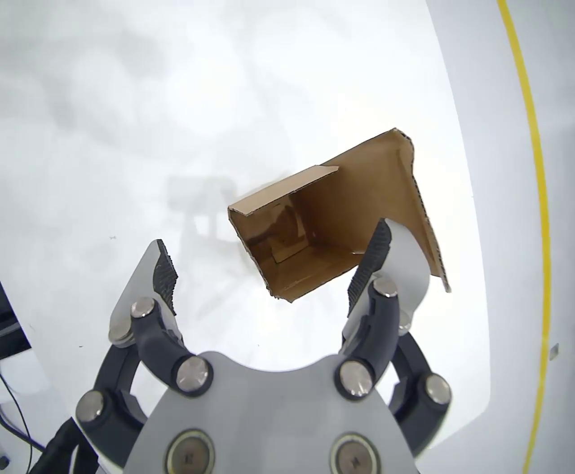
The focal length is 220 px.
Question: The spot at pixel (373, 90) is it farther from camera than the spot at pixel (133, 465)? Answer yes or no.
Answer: yes

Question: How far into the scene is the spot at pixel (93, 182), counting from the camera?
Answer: 220mm from the camera.

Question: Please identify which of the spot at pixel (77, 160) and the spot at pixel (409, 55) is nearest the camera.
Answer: It looks like the spot at pixel (77, 160) is nearer.

